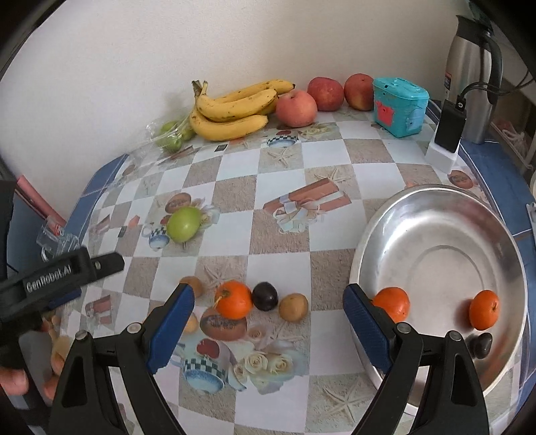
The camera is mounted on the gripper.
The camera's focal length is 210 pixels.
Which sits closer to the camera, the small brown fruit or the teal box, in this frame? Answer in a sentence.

The closer one is the small brown fruit.

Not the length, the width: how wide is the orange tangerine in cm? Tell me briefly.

3.3cm, roughly.

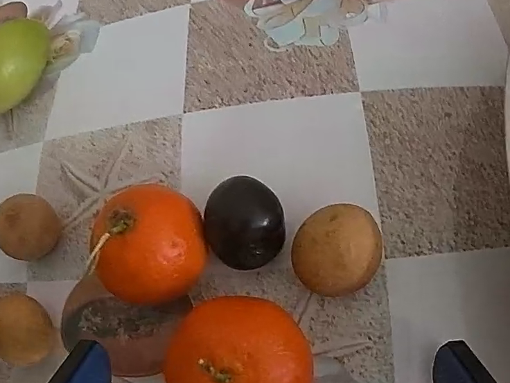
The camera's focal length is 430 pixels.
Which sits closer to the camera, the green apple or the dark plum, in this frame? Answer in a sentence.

The closer one is the dark plum.

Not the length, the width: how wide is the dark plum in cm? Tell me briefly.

2.3cm, roughly.

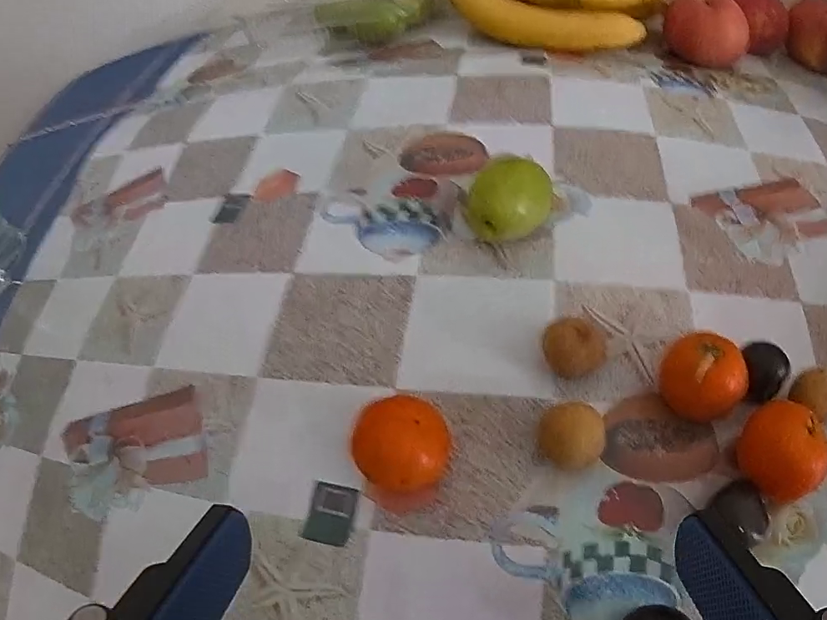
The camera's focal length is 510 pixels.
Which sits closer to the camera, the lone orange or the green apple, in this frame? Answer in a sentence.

The closer one is the lone orange.

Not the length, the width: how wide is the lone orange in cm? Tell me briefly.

3.7cm, roughly.

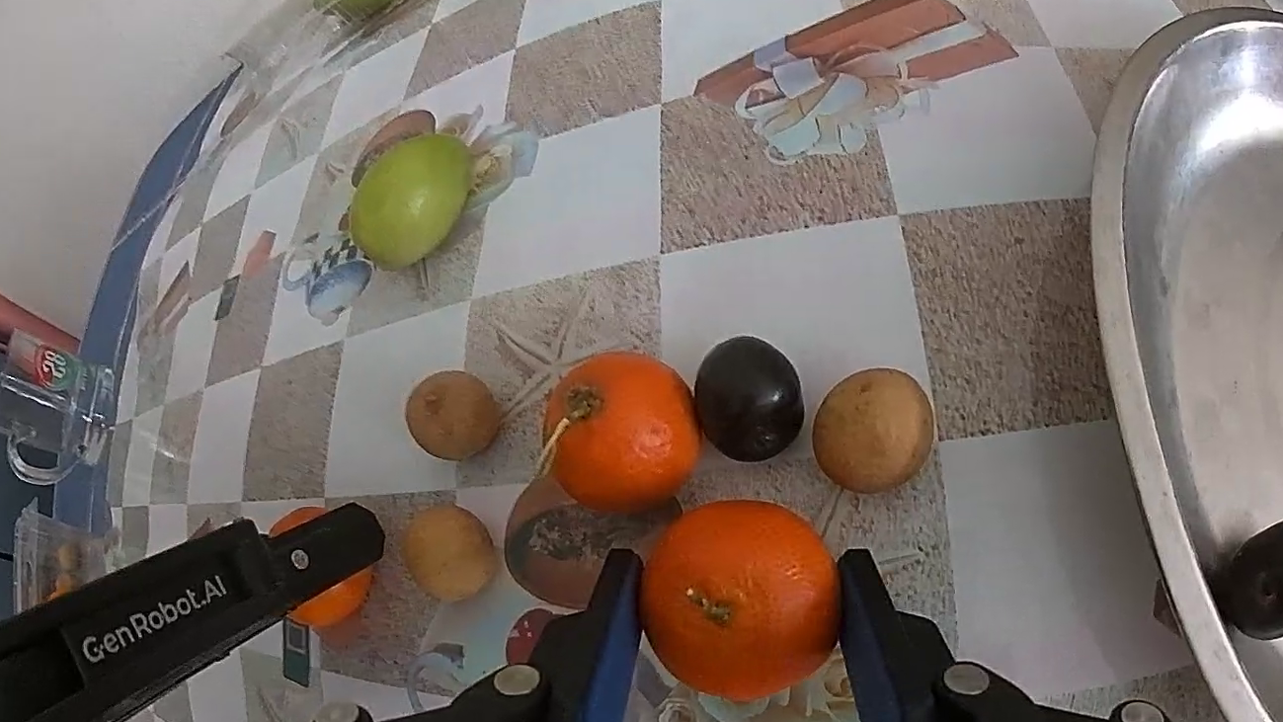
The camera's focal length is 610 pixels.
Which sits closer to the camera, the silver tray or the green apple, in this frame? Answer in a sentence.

The closer one is the silver tray.

